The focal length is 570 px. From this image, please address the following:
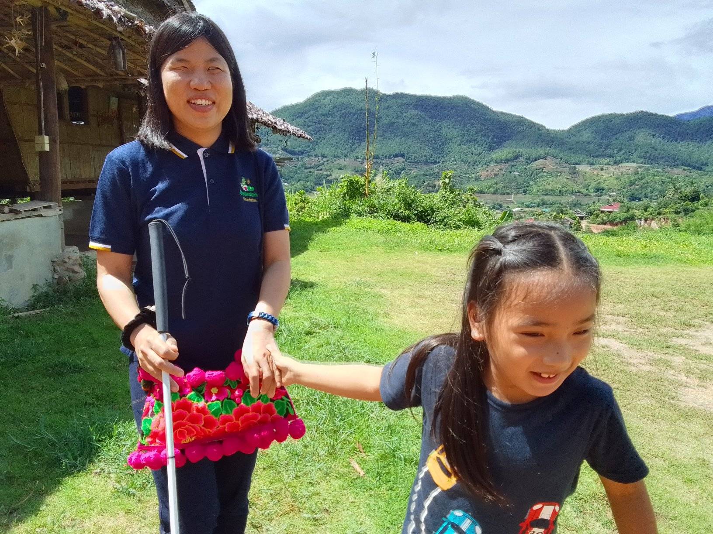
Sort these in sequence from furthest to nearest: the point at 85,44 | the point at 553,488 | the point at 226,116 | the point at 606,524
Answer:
1. the point at 85,44
2. the point at 606,524
3. the point at 226,116
4. the point at 553,488

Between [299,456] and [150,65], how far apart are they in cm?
204

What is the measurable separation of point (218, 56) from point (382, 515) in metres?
1.96

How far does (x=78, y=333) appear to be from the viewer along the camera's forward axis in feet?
15.1

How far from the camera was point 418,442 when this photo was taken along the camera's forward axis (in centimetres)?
296

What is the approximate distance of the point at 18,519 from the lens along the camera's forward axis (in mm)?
2381

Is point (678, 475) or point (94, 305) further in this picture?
point (94, 305)

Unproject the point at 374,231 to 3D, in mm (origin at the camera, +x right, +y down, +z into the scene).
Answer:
(382, -751, 11922)

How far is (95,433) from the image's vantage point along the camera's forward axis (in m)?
2.91

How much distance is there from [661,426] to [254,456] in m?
2.87

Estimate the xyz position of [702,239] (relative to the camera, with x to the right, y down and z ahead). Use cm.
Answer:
(777, -61, 1270)

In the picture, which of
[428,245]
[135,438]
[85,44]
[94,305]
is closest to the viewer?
[135,438]

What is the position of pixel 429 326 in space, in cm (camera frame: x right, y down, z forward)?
(72, 59, 558)

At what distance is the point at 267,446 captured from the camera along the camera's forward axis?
4.79 ft

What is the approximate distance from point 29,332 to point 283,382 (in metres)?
3.96

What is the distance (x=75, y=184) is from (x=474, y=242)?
283 inches

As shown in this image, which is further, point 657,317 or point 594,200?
point 594,200

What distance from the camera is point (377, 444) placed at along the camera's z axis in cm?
291

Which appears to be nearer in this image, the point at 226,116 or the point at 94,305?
the point at 226,116

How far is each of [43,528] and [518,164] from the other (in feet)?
236

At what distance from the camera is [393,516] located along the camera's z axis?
2.45m

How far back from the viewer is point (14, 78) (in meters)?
7.59

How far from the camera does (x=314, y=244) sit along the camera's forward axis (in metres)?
10.5
